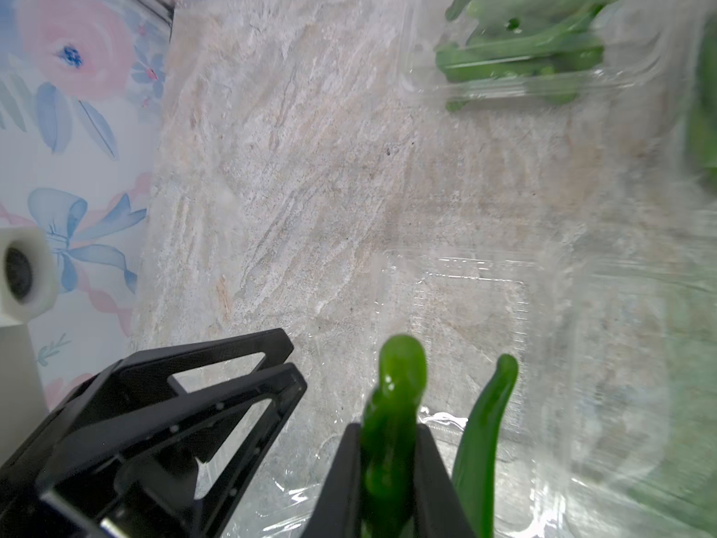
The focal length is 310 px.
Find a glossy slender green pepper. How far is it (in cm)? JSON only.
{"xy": [389, 431], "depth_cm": 7.6}
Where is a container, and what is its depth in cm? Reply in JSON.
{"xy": [528, 44], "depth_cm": 22.1}
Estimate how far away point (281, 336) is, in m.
0.172
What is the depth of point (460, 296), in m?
0.270
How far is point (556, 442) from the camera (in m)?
0.233
